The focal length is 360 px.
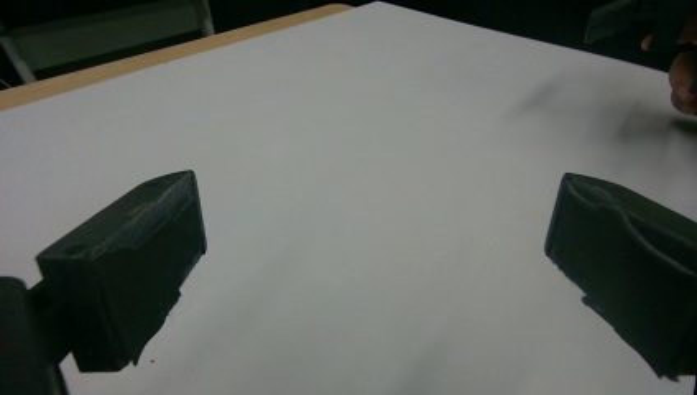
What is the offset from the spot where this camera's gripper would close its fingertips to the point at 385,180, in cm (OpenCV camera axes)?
(1.8, -1.5, 15.7)

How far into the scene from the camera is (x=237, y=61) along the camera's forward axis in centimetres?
42.3

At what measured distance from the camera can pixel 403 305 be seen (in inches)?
7.39

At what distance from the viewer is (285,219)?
0.23 metres

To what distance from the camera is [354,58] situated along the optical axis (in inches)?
17.45

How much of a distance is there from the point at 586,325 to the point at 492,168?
0.444ft

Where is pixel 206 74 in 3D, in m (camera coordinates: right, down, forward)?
(-0.157, -0.136, 0.392)

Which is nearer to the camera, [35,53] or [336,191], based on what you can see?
[336,191]

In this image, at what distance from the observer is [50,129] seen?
0.30m

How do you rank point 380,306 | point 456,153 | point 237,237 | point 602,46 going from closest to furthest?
point 380,306, point 237,237, point 456,153, point 602,46

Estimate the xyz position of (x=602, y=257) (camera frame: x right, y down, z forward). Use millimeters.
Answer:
(50, 12, 70)

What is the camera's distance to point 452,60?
0.45 metres

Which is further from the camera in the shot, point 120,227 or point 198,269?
point 198,269

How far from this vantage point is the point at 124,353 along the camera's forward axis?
0.06m

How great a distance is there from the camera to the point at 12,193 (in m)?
0.24

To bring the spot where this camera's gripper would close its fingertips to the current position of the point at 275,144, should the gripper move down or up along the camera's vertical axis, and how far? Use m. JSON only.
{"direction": "up", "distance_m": 0.047}

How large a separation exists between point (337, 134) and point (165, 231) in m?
0.25

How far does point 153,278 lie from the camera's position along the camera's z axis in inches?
2.71

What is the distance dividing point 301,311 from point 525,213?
16.5cm

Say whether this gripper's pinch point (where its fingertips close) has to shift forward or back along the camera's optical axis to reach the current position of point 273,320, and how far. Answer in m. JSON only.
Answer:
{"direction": "forward", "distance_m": 0.067}

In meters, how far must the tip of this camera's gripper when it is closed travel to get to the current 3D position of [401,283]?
0.10

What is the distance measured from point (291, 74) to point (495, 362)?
346 millimetres

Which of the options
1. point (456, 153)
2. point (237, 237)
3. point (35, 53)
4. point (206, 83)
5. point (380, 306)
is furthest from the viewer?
point (35, 53)

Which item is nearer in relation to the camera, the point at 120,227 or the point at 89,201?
the point at 120,227

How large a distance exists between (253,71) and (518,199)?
1.018 feet

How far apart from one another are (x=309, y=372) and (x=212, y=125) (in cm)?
23.6

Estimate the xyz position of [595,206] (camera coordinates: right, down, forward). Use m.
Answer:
(0.049, 0.002, 0.071)
